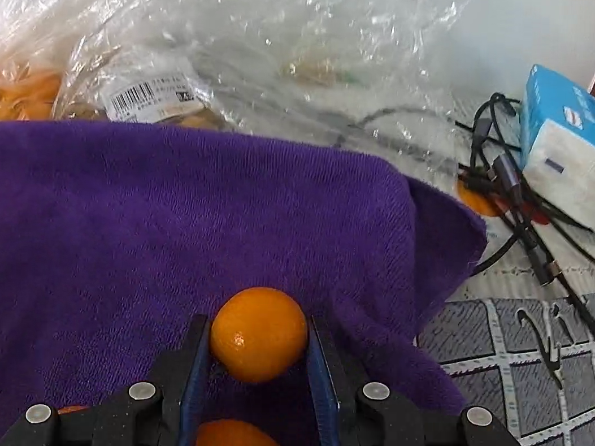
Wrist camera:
In the picture, would the purple towel near (x=52, y=253) be moved right or left to get to the orange near (x=259, y=332)?
A. left
B. right

B

Can you confirm whether the orange near (x=259, y=332) is narrower than 1 centimetre?
A. Yes
B. No

B

Going by the picture alone, is the orange near (x=259, y=332) up or down from the purple towel near (x=52, y=253)? Choose one.
A. down
B. up

A

With the orange near (x=259, y=332) as the destination, does the purple towel near (x=52, y=253) travel closer to the camera or farther from the camera?
A. closer
B. farther

A

